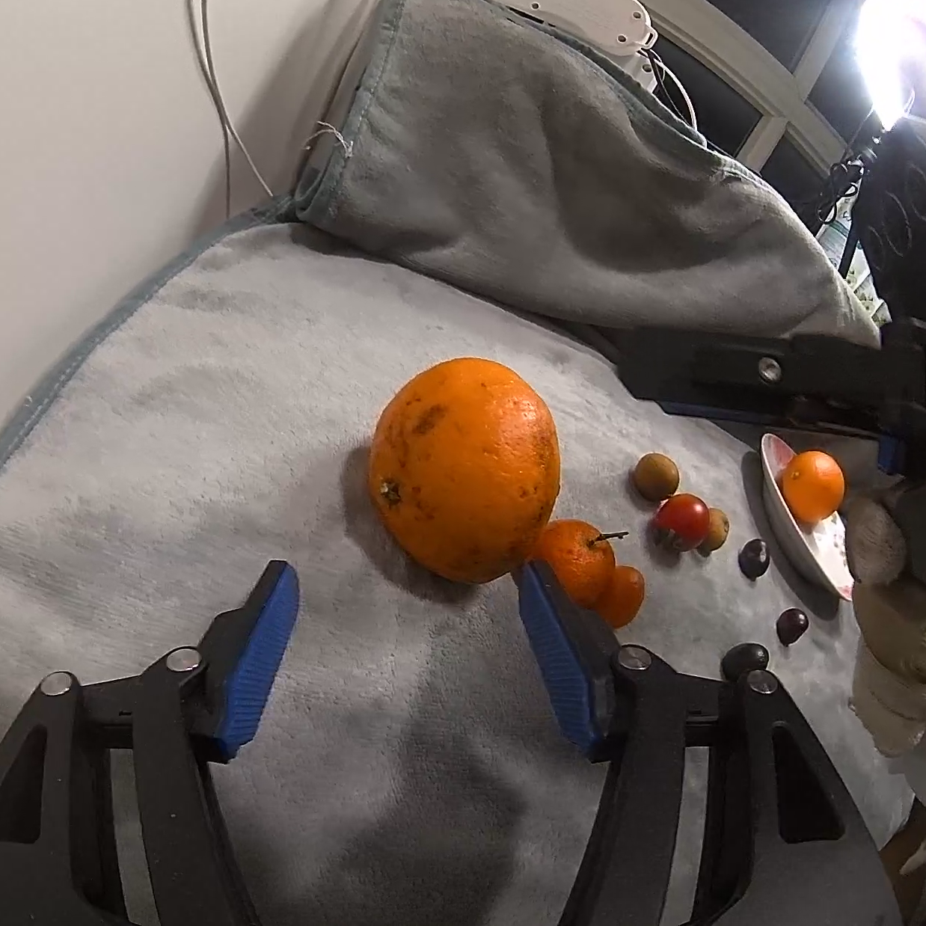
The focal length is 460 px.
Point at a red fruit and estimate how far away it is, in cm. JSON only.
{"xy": [681, 519], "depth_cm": 20.7}
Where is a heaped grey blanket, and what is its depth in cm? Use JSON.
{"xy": [408, 782], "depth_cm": 10.7}
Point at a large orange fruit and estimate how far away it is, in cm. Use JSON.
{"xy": [465, 448], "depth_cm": 12.5}
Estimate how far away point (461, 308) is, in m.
0.286
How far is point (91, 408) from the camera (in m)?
0.143
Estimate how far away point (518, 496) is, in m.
0.124
